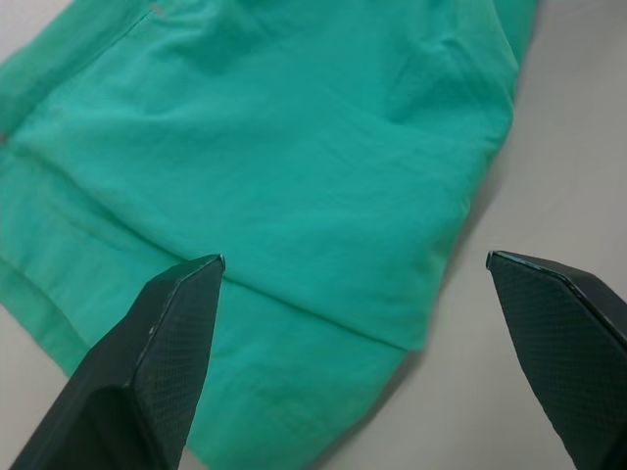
From the look of it, the point at (300, 59) is 0.175 meters from the camera.
The point at (529, 293) sits 0.082 meters from the camera.
The camera is separated from the point at (279, 55) by 0.179 meters.
Relative to the camera, the point at (611, 334) sits at a depth of 0.061 meters.
The camera sees the point at (75, 150) at a depth of 0.179 meters.
In this image, the depth of the point at (64, 352) is roughly 0.169 meters.
The camera's distance to the point at (427, 124) comes out to 0.153 meters.
